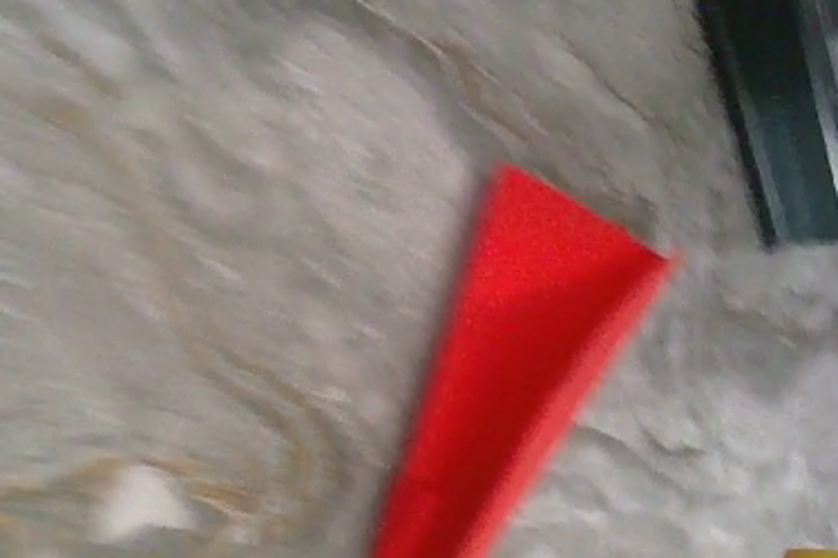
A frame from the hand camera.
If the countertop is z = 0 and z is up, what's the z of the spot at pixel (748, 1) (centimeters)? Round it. ~2 centimetres
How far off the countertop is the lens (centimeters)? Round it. ~20 centimetres
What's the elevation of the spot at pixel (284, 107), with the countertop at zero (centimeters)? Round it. ~0 centimetres
